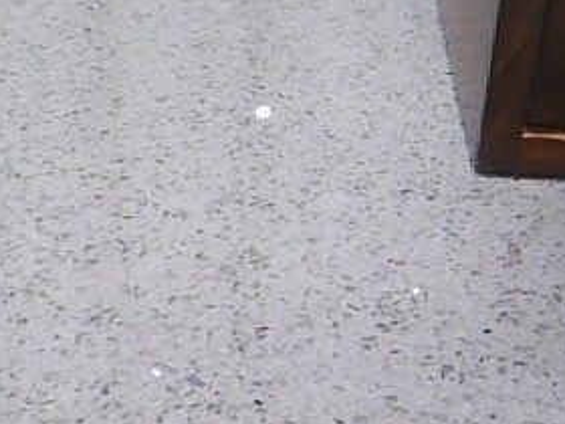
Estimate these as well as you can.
### how far away is the point at (x=344, y=162) from the camera in this shot
Roughly 0.294 m

### When you look at this photo, can you tell me which of the two, the point at (x=3, y=227) or the point at (x=418, y=23), is positioned farther away from the camera that took it?
The point at (x=418, y=23)

### Quick one: depth of the point at (x=497, y=404)?
Roughly 0.206 m

### Find the distance between the point at (x=3, y=227) and the point at (x=418, y=23).
Roughly 0.197 m

### Tell me how far into the scene the point at (x=227, y=221) sits, measured from the camera.
Roughly 0.266 m

### Depth to the point at (x=315, y=422), please.
Roughly 0.201 m

### Tell me the distance between the camera and the point at (x=51, y=150).
Roughly 0.299 m

### how far between the point at (x=51, y=150) and the point at (x=344, y=162)
Roughly 0.087 m

